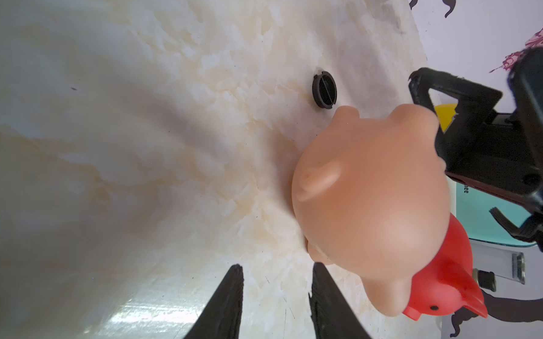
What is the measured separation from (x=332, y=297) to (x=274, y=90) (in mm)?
138

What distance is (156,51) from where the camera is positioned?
0.357 ft

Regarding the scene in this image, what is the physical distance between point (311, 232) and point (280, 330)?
0.096 m

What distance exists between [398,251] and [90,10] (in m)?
0.191

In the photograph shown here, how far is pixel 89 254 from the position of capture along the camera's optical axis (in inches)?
3.71

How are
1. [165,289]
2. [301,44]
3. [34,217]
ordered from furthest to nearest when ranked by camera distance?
[301,44], [165,289], [34,217]

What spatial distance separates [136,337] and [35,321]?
4.0 centimetres

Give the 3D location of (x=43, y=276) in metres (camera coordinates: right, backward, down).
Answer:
(-0.092, -0.086, 0.040)

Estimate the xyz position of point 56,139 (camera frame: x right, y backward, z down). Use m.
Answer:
(-0.090, -0.086, -0.012)

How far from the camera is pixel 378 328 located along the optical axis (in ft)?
0.985

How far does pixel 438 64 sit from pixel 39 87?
0.769m

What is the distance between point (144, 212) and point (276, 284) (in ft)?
0.374

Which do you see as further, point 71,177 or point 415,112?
point 415,112

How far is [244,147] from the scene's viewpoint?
147 millimetres

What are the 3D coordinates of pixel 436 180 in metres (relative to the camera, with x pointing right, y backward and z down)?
(0.093, -0.113, 0.006)

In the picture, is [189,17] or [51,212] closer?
[51,212]

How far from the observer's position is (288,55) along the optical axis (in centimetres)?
17.4

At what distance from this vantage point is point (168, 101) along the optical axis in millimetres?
113

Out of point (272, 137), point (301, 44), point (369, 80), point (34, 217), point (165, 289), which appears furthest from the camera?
point (369, 80)

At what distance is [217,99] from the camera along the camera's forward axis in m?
0.132

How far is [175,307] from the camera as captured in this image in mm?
119

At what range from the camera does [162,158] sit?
0.112 m

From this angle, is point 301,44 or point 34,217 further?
point 301,44
